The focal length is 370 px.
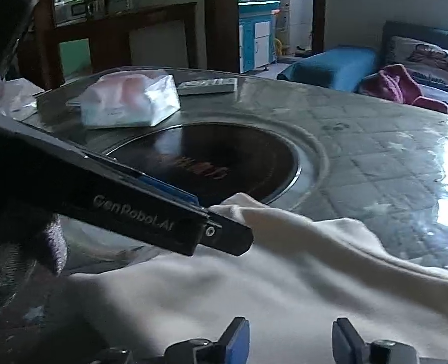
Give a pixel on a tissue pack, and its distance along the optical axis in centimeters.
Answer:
[129,100], 48.1 centimeters

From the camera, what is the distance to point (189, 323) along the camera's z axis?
0.163 m

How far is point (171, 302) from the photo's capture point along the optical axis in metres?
0.173

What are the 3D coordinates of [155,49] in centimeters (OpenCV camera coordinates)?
(-53.1, -99.2, 263.4)

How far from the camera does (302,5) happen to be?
4.085 m

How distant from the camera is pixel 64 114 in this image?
0.627m

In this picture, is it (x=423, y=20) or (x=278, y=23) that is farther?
(x=278, y=23)

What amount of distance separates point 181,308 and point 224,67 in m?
2.582

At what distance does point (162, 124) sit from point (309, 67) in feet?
3.127

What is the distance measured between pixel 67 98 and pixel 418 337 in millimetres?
760

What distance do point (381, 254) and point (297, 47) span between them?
175.45 inches

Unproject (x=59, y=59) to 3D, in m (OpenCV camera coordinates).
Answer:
(-1.722, -1.289, 3.419)

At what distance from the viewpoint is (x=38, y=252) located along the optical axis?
0.165 metres

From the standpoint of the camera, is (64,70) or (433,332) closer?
(433,332)

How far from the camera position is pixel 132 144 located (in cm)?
46.5

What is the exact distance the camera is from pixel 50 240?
0.167 m

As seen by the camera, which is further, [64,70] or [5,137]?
[64,70]

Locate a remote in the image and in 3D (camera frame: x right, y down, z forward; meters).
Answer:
(210, 85), at (-0.027, -0.163, 0.614)

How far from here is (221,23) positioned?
2426 millimetres
